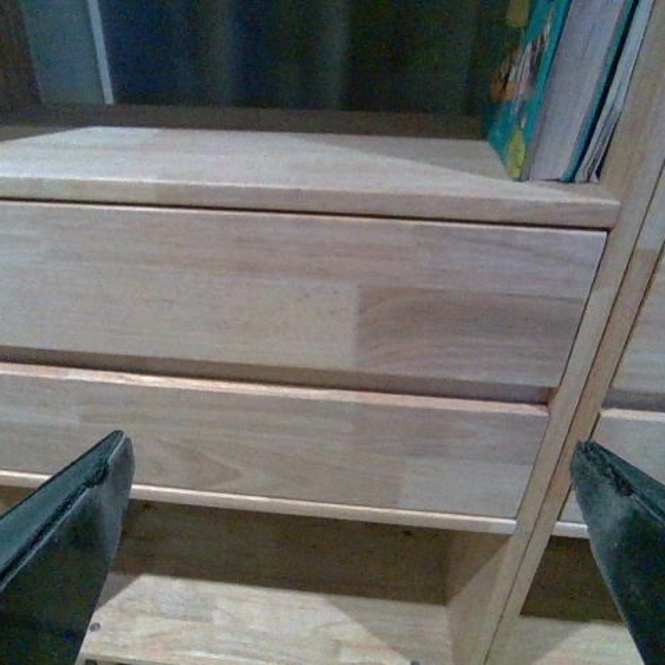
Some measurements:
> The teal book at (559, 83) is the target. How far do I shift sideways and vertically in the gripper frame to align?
Move 16.2 cm right and 3.5 cm up.
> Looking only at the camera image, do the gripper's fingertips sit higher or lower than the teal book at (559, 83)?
In the camera image, the gripper's fingertips appear lower than the teal book at (559, 83).
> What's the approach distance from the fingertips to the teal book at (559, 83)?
Close to 32.1 cm.
